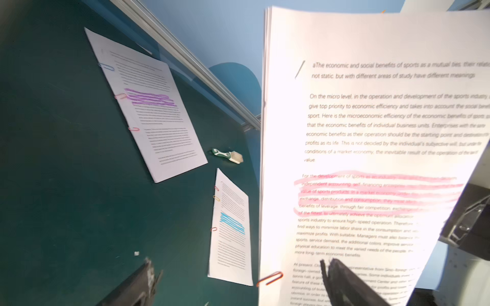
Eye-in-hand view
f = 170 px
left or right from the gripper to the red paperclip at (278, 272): Right
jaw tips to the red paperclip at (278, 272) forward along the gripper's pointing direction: 0.047 m
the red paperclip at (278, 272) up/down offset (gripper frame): 0.078 m down
